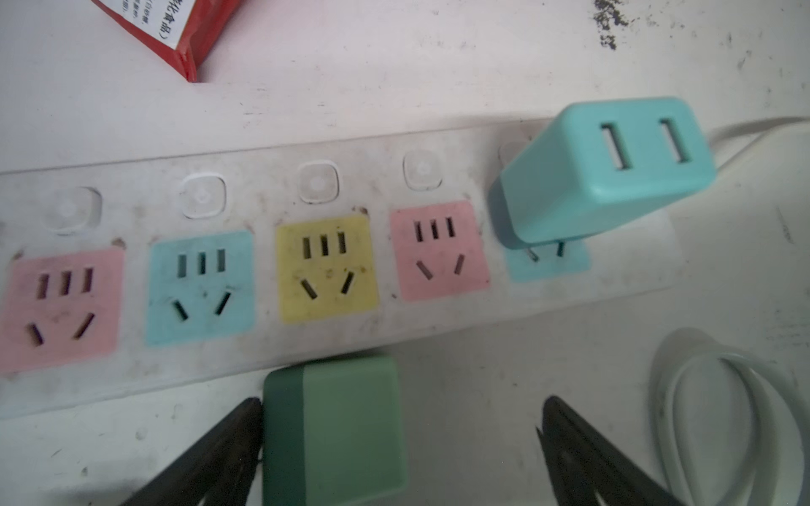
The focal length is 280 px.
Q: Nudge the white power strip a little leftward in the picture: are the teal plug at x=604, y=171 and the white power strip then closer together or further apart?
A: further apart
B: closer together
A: A
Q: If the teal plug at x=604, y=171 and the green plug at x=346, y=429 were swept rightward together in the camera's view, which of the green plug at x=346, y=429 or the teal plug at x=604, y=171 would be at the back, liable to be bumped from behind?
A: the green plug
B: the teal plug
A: A
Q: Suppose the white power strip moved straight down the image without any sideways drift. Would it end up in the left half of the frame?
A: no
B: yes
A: B
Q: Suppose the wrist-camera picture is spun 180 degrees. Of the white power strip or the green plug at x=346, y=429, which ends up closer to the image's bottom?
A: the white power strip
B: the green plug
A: A
